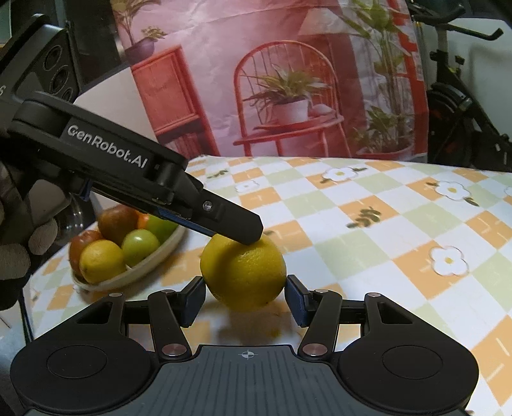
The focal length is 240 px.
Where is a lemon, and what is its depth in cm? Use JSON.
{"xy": [246, 277], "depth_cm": 12.3}
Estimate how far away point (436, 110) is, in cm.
80.4
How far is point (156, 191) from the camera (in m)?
0.086
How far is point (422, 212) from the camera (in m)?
0.215
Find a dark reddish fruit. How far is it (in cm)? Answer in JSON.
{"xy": [80, 242], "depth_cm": 26.4}
